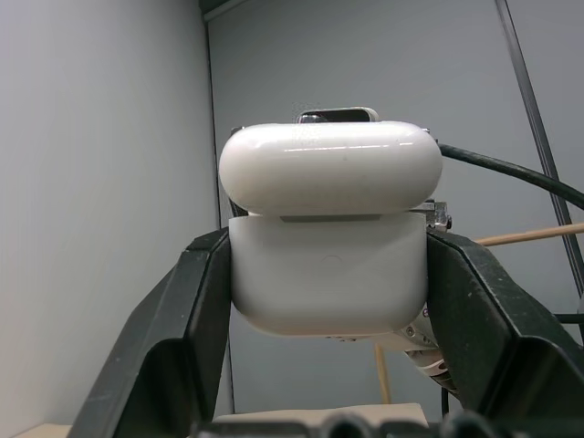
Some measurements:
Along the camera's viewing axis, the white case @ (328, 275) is 9 cm out.
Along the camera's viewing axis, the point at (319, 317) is 9 cm out.
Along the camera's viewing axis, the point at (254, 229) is 9 cm out.
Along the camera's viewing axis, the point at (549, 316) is 6 cm out.
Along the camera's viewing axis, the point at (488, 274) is 7 cm out.
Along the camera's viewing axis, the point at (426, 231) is 9 cm out.
